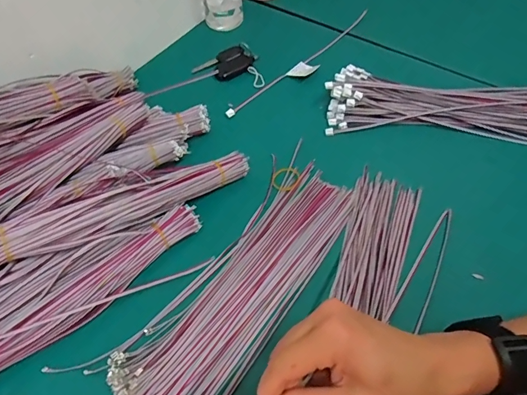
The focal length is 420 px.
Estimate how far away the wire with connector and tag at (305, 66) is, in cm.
59.4
